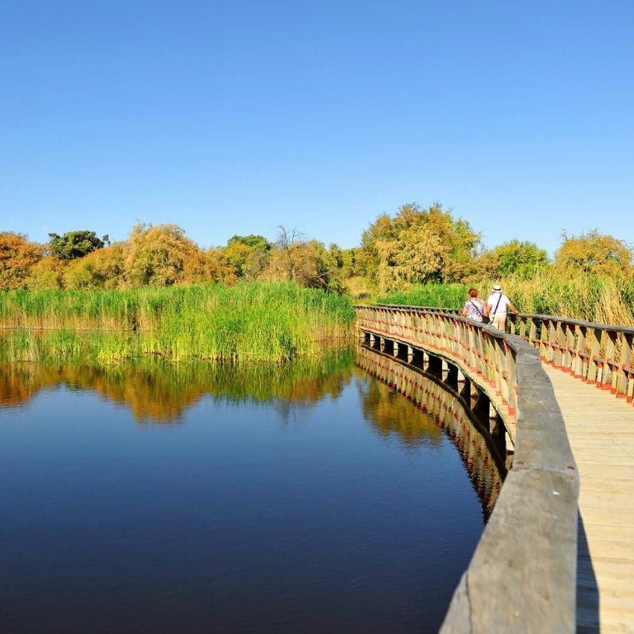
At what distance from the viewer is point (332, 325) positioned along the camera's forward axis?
28.4 meters

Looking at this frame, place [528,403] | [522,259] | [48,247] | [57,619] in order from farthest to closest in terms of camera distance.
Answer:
[48,247], [522,259], [57,619], [528,403]

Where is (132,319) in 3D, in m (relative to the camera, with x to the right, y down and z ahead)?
(-8.29, 0.12, 30.58)

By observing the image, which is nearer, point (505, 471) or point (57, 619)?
point (57, 619)

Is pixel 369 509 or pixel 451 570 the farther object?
pixel 369 509

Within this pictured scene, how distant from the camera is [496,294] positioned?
15539 mm

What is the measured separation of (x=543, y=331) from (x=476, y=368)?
2.35 metres

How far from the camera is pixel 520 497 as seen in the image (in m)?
2.23

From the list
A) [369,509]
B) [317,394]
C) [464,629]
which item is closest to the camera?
[464,629]

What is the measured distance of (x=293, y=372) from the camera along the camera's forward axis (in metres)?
20.3

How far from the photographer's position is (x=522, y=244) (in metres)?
52.7

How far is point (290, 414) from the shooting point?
14523 mm

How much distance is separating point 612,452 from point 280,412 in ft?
28.9

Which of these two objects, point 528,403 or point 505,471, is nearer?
point 528,403

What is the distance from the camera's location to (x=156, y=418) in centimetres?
1399

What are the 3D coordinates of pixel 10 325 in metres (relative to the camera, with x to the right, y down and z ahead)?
(-15.80, 0.44, 35.06)

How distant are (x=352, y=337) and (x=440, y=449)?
20.4 m

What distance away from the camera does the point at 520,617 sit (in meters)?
1.62

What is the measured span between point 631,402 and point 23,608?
25.7 ft

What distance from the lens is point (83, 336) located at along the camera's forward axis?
29297 millimetres

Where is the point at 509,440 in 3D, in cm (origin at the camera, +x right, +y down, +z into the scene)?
(263, 169, 931)

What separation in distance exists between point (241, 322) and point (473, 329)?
10636 mm

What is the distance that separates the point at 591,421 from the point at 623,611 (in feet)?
17.0
